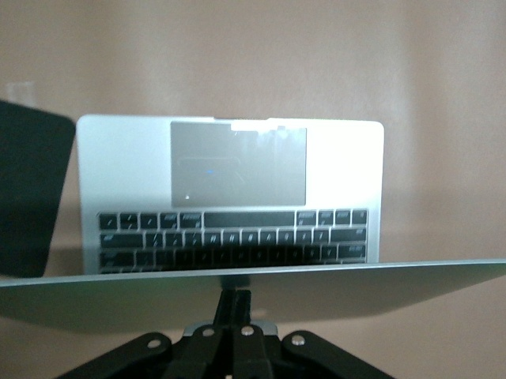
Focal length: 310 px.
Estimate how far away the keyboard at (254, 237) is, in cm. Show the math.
True size ≈ 27.1 cm
Opposite edges: (99, 243), (366, 234)
Size in pixels = √((366 - 99)² + (243 - 234)²) = 267 px
Depth = focal length · true size / size in pixels = 310 · 27.1 / 267 = 31.5 cm
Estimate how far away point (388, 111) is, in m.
0.328
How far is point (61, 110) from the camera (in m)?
0.285
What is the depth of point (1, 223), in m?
0.285
